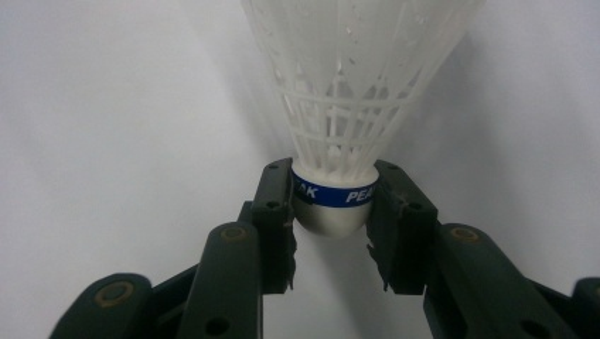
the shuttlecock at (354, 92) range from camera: 55 millimetres.
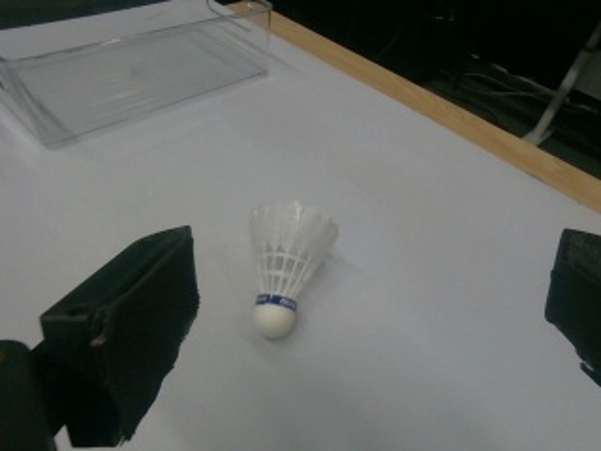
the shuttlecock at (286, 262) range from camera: 252 millimetres.
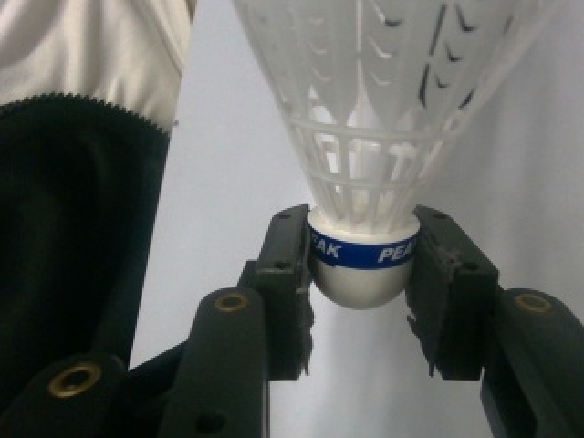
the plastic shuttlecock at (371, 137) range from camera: 56 millimetres.
